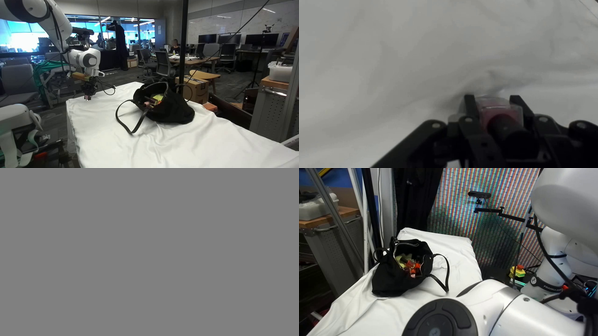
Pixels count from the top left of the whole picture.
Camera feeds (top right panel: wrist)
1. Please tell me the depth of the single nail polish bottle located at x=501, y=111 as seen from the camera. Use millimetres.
about 143 mm
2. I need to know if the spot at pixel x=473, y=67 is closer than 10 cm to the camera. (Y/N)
N
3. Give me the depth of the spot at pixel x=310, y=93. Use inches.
about 6.4 in
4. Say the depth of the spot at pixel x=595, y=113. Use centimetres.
about 19.8 cm
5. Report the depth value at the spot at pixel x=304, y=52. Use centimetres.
about 16.0 cm
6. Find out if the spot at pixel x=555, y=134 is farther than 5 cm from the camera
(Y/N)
Y
